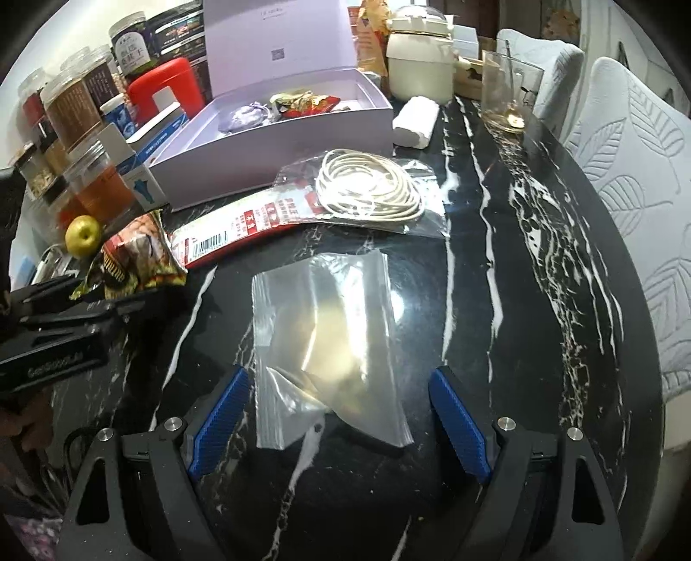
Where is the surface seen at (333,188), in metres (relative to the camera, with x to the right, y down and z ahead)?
(-0.004, -0.073, 0.174)

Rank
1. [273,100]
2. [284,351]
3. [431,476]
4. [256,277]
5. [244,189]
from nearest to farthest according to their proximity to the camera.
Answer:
[431,476], [284,351], [256,277], [244,189], [273,100]

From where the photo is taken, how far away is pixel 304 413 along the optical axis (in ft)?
0.385

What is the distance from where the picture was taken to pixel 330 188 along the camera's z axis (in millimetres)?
175

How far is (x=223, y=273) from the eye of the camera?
0.169 metres

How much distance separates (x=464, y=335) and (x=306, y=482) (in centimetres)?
10.7

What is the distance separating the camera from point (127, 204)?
0.758 feet

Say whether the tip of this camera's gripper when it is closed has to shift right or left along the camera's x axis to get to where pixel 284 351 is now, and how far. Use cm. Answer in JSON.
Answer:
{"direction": "left", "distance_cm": 3.0}

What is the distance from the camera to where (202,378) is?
131 mm

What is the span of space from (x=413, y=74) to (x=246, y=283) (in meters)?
0.342

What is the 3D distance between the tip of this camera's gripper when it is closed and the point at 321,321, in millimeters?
26

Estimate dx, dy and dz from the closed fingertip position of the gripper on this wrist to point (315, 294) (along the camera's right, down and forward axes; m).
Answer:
(-0.014, -0.036, 0.017)

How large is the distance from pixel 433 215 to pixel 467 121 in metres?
0.231

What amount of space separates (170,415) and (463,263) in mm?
199

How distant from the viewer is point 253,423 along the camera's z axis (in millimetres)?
116

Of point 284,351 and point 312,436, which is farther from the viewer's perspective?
point 284,351

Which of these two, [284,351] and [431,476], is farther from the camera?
[284,351]

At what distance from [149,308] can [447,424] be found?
0.567 ft

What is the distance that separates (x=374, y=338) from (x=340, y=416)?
42 millimetres

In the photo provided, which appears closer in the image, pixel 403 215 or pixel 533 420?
pixel 533 420

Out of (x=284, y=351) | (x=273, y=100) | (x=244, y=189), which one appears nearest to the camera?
(x=284, y=351)

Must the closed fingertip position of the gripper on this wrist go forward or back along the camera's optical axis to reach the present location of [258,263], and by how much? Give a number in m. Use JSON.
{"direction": "forward", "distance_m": 0.041}

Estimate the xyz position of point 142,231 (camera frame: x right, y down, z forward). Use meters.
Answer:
(-0.125, -0.040, 0.131)

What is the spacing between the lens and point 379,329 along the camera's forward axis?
13.3 cm

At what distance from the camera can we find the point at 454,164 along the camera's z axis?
0.212 m

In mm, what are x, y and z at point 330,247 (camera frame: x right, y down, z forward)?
(-6, -31, 170)

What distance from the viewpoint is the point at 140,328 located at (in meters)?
0.154
